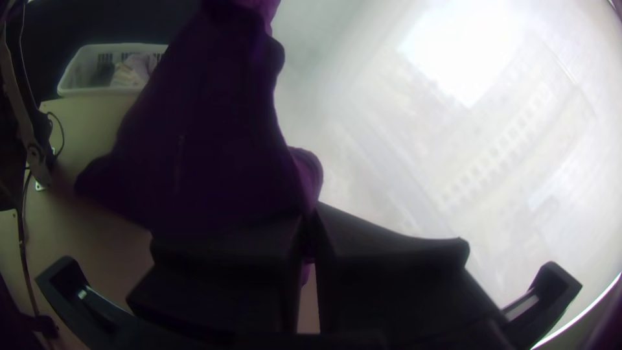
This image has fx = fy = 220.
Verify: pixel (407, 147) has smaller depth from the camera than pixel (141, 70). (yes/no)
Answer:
Yes.
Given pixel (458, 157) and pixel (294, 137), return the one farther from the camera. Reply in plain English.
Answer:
Between pixel (458, 157) and pixel (294, 137), the object deeper in the scene is pixel (294, 137).
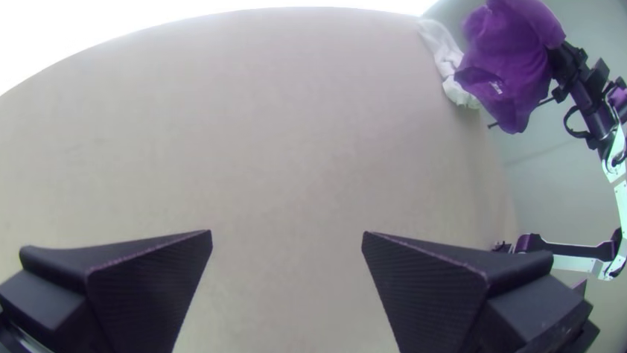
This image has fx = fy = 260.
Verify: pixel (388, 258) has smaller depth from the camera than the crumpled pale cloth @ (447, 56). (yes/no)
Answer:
Yes.
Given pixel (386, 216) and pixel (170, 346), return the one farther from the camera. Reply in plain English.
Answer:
Between pixel (386, 216) and pixel (170, 346), the object deeper in the scene is pixel (386, 216).
